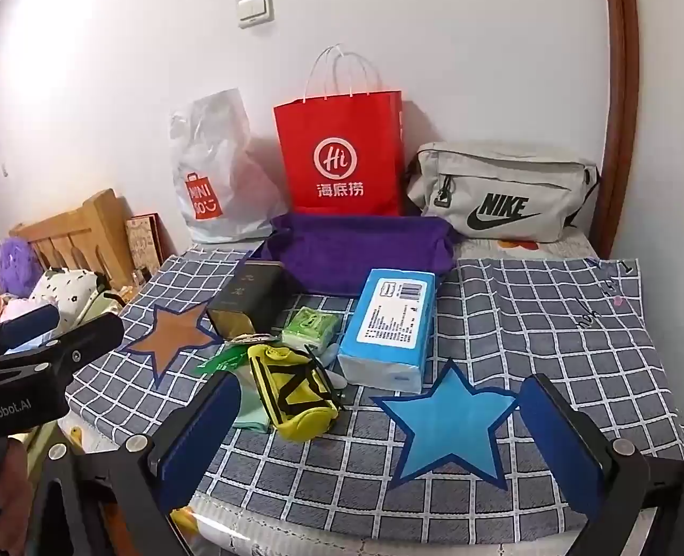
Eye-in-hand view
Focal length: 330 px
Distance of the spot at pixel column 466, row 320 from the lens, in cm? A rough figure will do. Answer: It's about 43 centimetres away.
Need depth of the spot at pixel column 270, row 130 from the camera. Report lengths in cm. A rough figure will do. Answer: Its depth is about 72 centimetres.
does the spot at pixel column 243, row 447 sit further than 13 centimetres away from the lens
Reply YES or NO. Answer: YES.
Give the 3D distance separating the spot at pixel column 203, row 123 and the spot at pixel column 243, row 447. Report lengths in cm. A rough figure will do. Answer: Roughly 55 centimetres.
